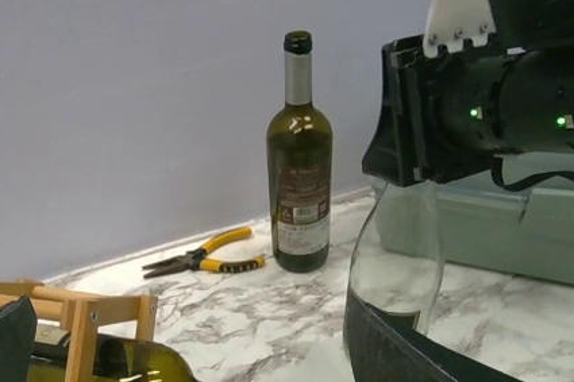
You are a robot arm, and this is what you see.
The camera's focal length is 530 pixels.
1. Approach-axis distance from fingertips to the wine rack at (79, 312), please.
10.4 cm.
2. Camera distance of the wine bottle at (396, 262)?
45.3 cm.
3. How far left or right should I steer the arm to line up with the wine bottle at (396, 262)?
Right 16.3 cm.
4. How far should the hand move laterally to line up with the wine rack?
Left 7.9 cm.
